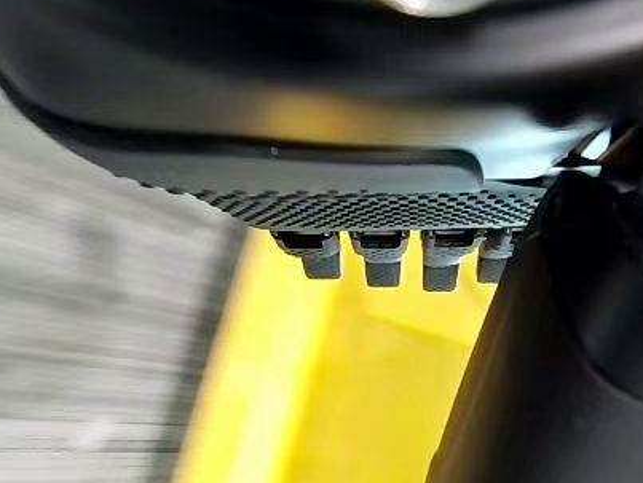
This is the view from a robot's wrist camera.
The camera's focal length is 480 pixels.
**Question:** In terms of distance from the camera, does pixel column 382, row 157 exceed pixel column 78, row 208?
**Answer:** Nope

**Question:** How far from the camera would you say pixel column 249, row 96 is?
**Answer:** The camera is separated from pixel column 249, row 96 by 66 millimeters.

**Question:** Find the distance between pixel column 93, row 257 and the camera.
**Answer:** The camera sees pixel column 93, row 257 at a depth of 590 millimeters.

